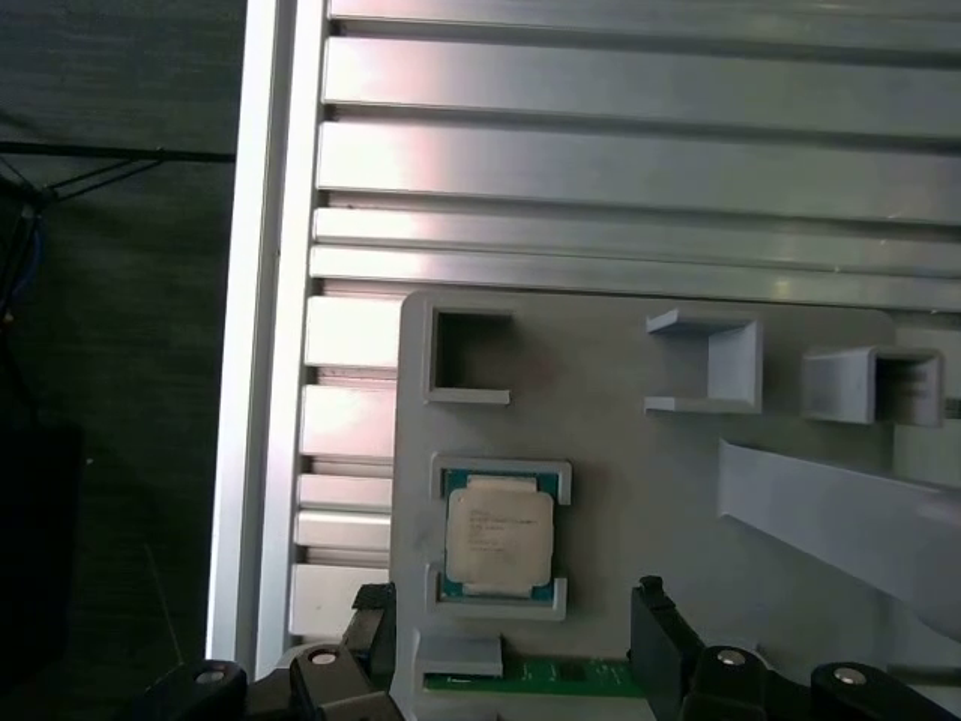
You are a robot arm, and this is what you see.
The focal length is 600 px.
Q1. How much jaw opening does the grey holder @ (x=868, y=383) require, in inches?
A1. about 1.1 inches

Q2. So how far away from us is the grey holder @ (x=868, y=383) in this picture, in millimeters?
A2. about 219 millimeters

